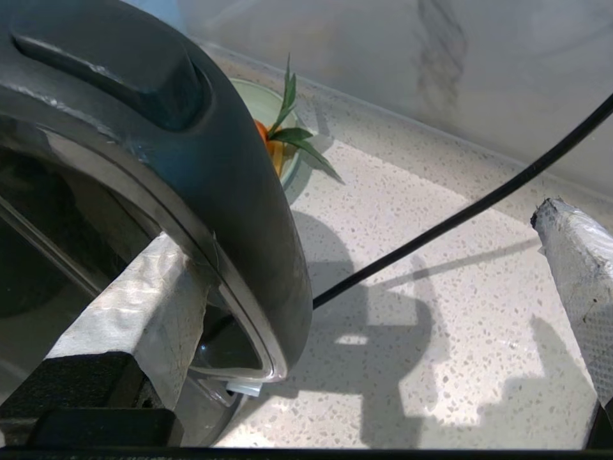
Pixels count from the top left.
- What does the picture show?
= A gripper with silver-taped fingers is over a speckled white counter, beside a dark grey appliance with a clear window and a black cord, with a pale green dish holding something orange and green leaves behind it.
- What is the depth value of the plant at x=291, y=135 in centimeters? Number only.
= 38.9
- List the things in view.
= Dark grey appliance, black cord, pale green dish, green leaves, orange item, speckled counter, taped gripper fingers
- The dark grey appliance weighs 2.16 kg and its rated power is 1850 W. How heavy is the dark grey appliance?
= 2.16 kg
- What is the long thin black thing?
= It is a black cord running across above the counter.
